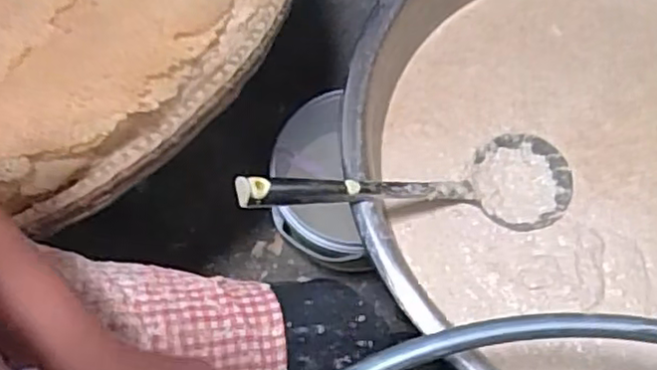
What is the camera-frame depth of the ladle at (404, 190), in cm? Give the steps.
Edges: (240, 207), (571, 175)
Real size parallel to the image plane ≈ 32.1 cm
Apparent size = √((571 - 240)² + (207 - 175)²) = 333 px
Focal length ≈ 680 px
Distance from the camera = focal length · real size / apparent size = 680 · 32.1 / 333 = 65.5 cm
